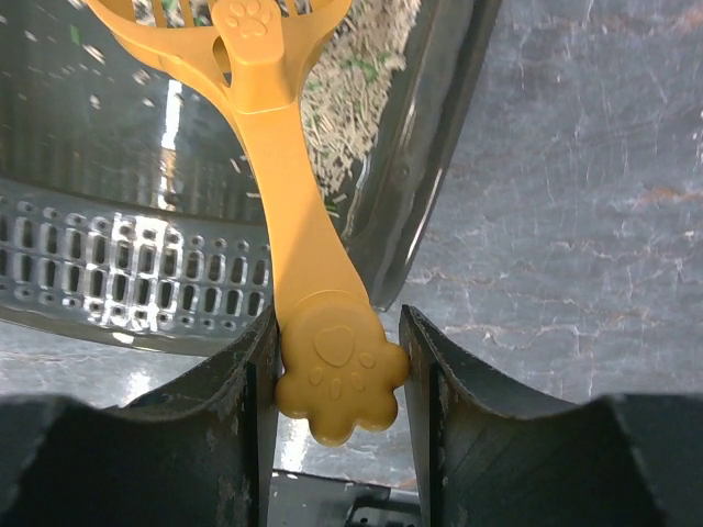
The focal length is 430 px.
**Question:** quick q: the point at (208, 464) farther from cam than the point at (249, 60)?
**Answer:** Nope

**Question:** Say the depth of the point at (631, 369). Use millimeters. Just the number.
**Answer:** 320

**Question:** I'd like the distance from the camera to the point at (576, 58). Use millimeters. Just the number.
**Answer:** 240

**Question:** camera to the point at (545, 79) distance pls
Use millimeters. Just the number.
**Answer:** 242

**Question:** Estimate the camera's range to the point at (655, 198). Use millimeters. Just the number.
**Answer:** 272

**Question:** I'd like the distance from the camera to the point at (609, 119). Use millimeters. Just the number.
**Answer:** 253

